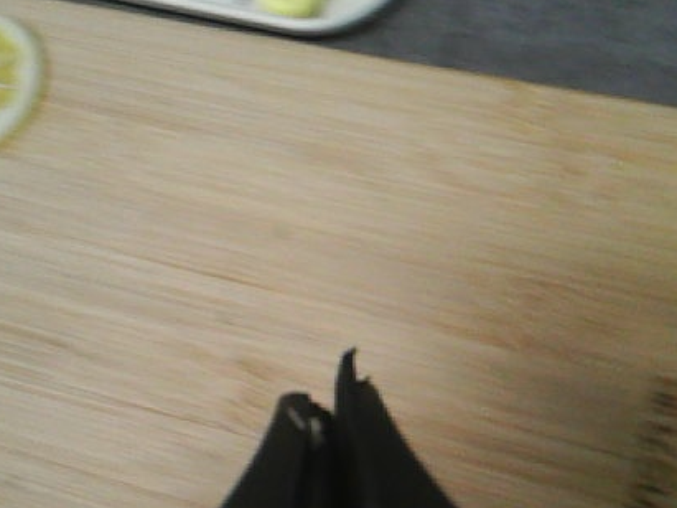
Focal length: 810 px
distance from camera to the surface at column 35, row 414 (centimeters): 25.5
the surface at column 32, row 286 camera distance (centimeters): 26.5
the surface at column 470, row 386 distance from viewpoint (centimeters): 24.3
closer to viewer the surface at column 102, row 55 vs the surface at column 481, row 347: surface at column 481, row 347
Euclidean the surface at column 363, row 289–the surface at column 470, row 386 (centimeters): 4.3
